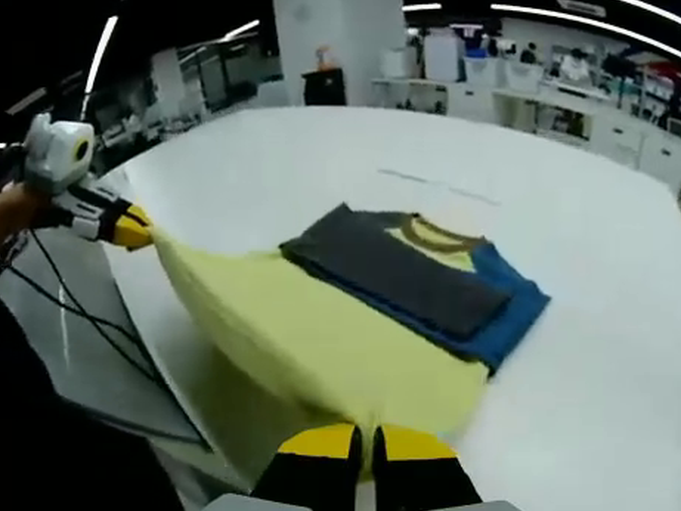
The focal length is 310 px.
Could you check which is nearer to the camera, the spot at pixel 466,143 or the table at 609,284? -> That's the table at 609,284.
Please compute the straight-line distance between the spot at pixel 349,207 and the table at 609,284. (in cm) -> roughly 43.9 centimetres
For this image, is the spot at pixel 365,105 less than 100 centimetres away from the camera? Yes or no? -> no
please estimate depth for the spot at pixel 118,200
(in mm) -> Estimated at 286 millimetres.
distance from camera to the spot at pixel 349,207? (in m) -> 0.540 metres from the camera.
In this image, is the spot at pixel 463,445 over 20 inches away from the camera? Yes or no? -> no
